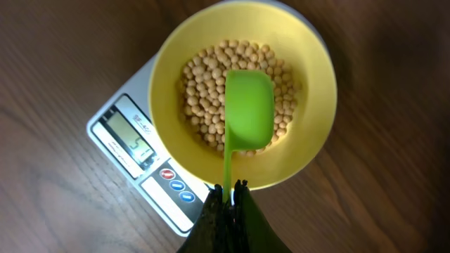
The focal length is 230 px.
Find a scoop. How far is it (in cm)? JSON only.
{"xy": [249, 90], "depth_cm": 10.8}
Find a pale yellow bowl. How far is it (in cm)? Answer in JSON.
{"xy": [254, 21], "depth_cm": 15.2}
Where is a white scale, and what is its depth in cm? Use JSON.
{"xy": [119, 127], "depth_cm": 21.5}
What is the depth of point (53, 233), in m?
0.249
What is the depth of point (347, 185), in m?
0.230
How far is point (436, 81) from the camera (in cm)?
21.7
